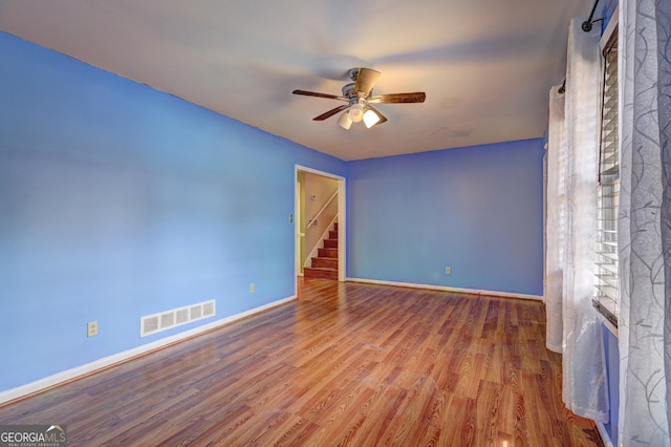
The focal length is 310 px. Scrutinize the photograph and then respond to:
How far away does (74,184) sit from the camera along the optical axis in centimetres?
240

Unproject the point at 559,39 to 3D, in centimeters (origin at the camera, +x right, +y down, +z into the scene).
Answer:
(155, -127, 213)

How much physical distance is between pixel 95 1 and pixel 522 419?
3532 mm

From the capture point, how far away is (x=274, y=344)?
303 cm

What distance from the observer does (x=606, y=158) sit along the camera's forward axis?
1.65m

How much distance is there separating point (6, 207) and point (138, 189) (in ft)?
2.85

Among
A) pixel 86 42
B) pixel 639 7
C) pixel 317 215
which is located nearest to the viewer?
pixel 639 7

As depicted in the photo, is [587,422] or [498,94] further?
[498,94]

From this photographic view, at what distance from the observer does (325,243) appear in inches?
289

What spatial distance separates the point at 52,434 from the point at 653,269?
281 centimetres

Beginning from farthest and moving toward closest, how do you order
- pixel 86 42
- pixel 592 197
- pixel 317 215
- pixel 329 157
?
pixel 317 215
pixel 329 157
pixel 86 42
pixel 592 197

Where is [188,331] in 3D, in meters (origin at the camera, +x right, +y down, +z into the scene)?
(-1.54, 1.12, 3.23)

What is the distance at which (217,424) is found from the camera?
184 cm

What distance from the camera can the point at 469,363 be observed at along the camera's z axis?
2.61m

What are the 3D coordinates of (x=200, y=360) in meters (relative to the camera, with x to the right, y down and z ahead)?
(-1.18, 1.20, 2.70)

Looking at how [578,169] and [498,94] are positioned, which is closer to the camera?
[578,169]

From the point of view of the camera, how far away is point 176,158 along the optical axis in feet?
10.3

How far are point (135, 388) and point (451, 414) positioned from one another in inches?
86.4

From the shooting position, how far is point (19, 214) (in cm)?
212

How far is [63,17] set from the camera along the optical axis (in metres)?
1.92

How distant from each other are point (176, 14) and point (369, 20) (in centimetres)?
119

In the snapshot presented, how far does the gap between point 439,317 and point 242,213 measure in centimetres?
281

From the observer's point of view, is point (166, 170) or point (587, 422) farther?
point (166, 170)
